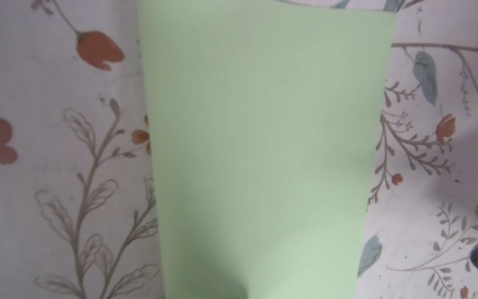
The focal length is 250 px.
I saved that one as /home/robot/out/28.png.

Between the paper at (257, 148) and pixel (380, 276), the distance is 9.8 centimeters.
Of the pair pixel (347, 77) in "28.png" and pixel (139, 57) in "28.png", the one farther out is pixel (347, 77) in "28.png".
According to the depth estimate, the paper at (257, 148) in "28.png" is 8.7 centimeters from the camera.
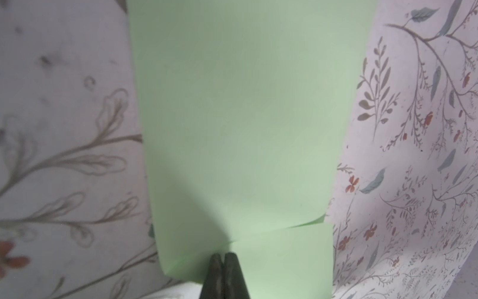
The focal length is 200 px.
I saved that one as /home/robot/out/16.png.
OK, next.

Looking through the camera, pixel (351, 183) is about 13.7 centimeters away.
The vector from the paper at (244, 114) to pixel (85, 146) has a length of 5.4 centimeters.
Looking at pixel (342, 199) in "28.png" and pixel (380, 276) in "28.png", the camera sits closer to pixel (342, 199) in "28.png".
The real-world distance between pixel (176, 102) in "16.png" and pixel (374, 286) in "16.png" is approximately 27.9 centimeters.
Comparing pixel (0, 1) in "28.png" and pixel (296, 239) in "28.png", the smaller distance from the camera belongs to pixel (0, 1) in "28.png".
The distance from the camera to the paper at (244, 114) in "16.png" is 7.9 centimeters.
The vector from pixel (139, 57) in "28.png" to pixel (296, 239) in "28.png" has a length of 8.4 centimeters.
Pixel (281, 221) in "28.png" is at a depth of 9.6 centimeters.
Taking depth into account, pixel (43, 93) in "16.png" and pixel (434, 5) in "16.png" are 18.9 centimeters apart.
